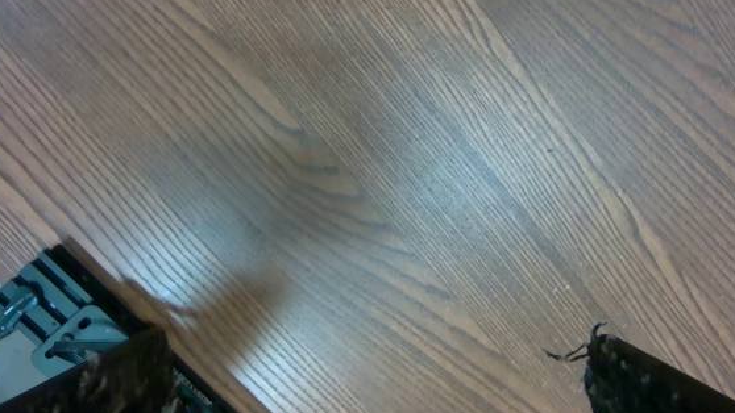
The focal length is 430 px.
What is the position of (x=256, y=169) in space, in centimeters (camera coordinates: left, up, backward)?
(8.6, 2.9, -33.6)

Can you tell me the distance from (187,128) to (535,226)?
0.937ft

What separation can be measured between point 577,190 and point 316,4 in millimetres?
251

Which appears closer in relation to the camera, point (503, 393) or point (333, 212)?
point (333, 212)

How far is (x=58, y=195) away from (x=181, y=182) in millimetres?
95

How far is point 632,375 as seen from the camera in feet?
0.252

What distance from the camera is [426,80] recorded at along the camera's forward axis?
32.6 centimetres

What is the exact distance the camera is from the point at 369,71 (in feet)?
1.067

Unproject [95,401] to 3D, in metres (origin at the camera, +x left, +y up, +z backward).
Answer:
(0.046, -0.033, -0.073)

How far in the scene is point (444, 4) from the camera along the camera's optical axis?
31.8 cm

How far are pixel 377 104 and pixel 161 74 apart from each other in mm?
164

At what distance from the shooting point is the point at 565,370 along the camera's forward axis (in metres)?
0.367

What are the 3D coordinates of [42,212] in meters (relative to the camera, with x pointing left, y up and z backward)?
(0.252, -0.004, -0.340)

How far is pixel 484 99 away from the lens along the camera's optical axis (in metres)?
0.329

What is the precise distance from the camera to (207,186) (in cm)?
33.8

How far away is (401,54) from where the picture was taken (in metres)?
0.323

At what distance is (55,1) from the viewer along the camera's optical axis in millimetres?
316

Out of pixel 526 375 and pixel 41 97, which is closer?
pixel 41 97

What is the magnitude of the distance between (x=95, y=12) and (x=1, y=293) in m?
0.220

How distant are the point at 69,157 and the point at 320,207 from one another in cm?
19.5

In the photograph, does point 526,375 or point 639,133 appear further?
point 526,375
